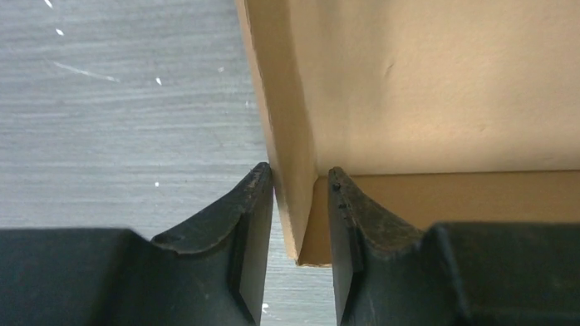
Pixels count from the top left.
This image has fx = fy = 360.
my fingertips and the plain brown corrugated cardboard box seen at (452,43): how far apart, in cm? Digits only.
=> 9.2
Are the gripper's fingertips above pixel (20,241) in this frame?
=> yes
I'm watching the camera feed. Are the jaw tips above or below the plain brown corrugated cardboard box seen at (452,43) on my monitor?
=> below
